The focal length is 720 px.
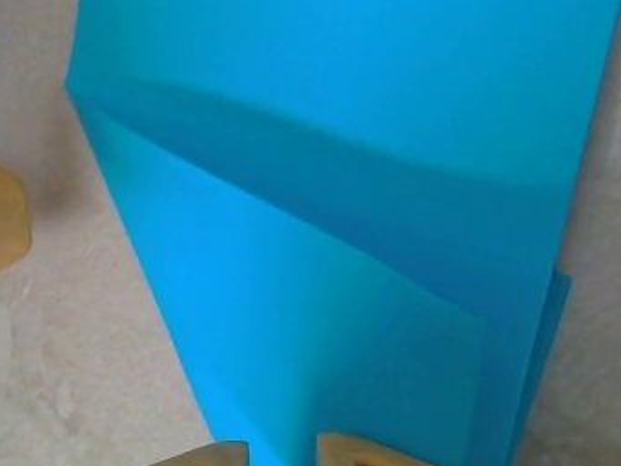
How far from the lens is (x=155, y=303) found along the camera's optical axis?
0.14 m

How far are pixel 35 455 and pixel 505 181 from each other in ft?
0.45

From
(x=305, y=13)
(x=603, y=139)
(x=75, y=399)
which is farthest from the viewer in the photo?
(x=75, y=399)

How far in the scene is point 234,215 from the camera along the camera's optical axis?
4.67 inches

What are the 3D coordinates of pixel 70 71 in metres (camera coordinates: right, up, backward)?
(-0.049, 0.033, -0.142)

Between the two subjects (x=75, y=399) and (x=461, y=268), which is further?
(x=75, y=399)

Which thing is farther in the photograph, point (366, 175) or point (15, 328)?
point (15, 328)

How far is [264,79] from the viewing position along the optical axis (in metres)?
0.11

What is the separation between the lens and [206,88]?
0.12 meters

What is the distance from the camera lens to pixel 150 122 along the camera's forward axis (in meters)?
0.13

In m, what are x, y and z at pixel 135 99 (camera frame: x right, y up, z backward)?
(-0.032, 0.025, -0.130)

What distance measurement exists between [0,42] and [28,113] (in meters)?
0.02

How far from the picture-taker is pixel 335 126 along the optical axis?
0.344 ft

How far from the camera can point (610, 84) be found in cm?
8.4

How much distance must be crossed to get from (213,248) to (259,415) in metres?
0.03

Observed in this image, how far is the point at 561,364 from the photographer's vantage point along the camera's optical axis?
0.303ft

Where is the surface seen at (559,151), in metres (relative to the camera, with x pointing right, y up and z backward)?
(0.030, 0.010, -0.087)

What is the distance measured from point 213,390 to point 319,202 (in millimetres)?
43

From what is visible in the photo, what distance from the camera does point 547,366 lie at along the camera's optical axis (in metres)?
0.09

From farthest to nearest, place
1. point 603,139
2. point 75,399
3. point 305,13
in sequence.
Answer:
point 75,399, point 305,13, point 603,139

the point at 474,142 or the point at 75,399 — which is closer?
the point at 474,142

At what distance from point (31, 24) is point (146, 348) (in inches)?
2.83
